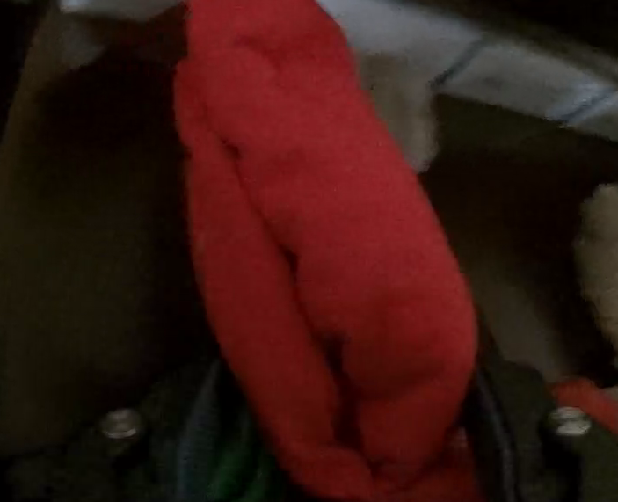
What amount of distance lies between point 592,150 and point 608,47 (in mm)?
149

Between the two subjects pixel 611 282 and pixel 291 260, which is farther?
pixel 611 282

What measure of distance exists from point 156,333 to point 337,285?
0.365 feet

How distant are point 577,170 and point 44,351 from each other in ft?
1.004

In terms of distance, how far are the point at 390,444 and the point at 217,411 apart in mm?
33

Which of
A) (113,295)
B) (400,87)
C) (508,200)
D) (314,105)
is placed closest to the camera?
(314,105)

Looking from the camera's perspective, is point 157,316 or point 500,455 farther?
point 157,316

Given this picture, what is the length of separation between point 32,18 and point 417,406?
205 mm

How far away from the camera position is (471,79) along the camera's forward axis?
0.926 ft

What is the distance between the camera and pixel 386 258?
0.313 ft

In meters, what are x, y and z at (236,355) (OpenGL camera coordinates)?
(-0.014, -0.020, -0.101)

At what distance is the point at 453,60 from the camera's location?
0.268 metres

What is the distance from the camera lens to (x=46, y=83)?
199 mm

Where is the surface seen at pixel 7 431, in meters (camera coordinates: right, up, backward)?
(-0.104, -0.065, -0.159)

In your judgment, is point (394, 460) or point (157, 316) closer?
point (394, 460)

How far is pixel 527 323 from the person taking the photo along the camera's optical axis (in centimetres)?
25.5

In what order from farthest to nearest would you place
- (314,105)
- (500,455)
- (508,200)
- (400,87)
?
(508,200) > (400,87) > (314,105) > (500,455)

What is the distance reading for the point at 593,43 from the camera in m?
0.186

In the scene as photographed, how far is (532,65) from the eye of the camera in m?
0.263

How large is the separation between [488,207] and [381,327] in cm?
19.5

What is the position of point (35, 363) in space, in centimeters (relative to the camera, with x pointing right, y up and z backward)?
(-9.6, -4.2, -17.0)

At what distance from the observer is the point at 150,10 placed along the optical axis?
0.742 ft

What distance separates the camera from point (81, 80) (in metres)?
0.206
